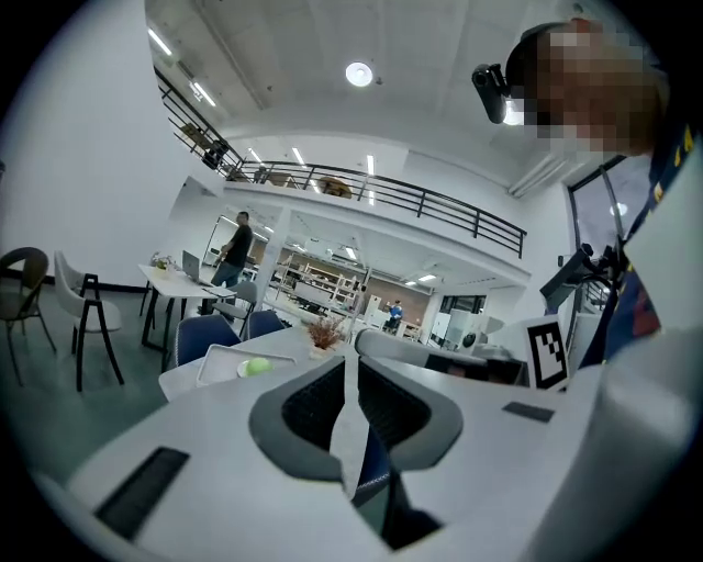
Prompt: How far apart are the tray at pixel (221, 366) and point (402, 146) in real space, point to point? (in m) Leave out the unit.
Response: 5.086

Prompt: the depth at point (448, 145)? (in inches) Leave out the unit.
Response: 122.2

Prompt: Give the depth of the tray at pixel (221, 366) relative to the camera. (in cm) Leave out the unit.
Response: 48.1

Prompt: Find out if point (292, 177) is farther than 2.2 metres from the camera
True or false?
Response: true

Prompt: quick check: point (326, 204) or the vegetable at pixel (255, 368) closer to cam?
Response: vegetable at pixel (255, 368)

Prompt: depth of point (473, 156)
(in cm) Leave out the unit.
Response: 304.6

